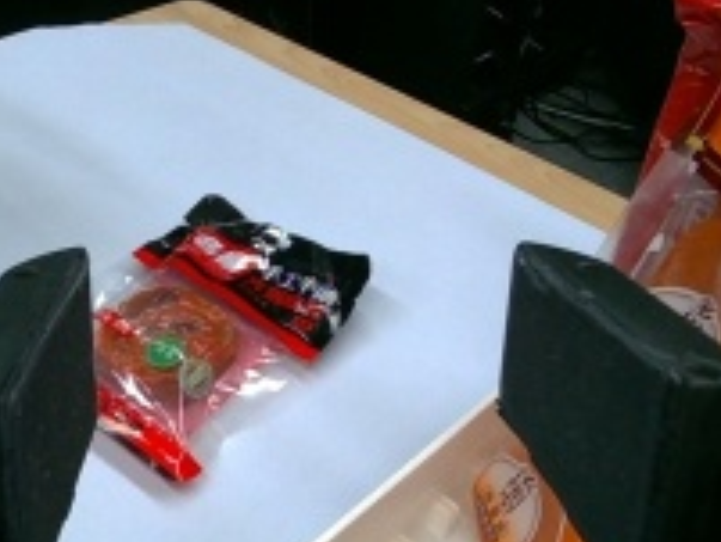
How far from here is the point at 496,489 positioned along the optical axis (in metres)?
0.28

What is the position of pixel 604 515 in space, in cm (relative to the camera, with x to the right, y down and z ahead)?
(2.4, 2.5, 8.4)

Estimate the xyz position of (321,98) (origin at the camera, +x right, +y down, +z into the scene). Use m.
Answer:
(-0.031, -0.128, 0.577)

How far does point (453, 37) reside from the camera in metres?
1.70

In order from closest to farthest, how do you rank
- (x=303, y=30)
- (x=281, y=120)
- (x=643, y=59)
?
(x=281, y=120)
(x=303, y=30)
(x=643, y=59)

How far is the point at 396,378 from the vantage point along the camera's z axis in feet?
1.22

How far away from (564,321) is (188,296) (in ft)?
0.98

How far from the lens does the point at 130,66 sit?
58.6 cm

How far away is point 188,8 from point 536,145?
1.30 m

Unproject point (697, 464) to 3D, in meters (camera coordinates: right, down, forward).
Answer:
(0.029, 0.017, 0.075)

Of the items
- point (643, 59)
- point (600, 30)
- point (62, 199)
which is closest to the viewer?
point (62, 199)

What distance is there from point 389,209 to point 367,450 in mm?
179

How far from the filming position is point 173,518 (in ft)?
0.98

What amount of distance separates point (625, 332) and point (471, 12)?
168.7cm

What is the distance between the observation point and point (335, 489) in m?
0.32

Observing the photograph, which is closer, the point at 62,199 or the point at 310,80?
the point at 62,199

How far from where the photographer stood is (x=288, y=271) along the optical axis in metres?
0.40

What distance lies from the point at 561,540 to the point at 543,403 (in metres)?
0.17

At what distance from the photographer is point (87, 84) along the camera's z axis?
0.56 metres

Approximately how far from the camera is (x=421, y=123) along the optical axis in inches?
22.82

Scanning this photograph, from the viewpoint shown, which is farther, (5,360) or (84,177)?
(84,177)

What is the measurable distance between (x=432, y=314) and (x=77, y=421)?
33.2 cm

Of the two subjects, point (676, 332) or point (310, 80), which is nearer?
point (676, 332)
